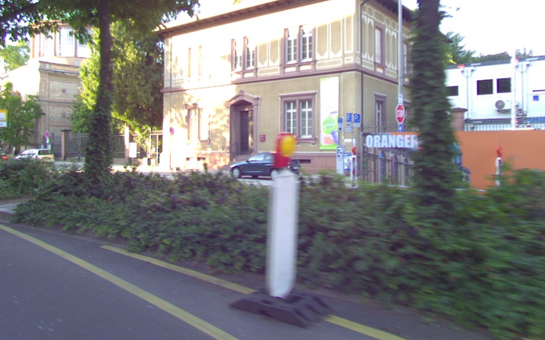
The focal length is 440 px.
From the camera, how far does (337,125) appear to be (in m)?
24.6

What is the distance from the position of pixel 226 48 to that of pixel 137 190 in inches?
891

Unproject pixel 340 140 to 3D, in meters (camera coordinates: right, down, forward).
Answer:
(3.79, -1.65, 24.55)

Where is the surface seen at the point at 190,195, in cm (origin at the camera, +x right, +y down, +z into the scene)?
(-145, 43, 783)

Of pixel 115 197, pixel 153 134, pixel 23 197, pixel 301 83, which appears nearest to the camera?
pixel 115 197

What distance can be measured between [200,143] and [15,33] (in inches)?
770

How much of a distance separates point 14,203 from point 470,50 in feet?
172

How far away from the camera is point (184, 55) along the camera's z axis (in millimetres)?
32202

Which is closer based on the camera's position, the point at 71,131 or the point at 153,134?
the point at 153,134

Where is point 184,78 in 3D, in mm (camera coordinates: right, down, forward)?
(-6489, -6613, 32259)

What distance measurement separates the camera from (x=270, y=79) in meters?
27.1

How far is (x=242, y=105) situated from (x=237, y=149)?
2.89m

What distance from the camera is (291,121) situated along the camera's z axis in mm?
26736

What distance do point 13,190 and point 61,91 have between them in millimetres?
42988

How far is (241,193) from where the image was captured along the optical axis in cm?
673

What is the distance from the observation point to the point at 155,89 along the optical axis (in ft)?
114

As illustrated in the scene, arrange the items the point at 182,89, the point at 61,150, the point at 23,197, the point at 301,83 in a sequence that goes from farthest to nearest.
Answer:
1. the point at 61,150
2. the point at 182,89
3. the point at 301,83
4. the point at 23,197

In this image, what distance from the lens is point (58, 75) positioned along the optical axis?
160ft

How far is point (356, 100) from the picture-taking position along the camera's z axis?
78.6 ft

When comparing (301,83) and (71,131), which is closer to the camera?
(301,83)

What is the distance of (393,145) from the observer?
14868mm

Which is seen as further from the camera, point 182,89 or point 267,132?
point 182,89

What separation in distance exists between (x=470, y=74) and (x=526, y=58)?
42000 mm
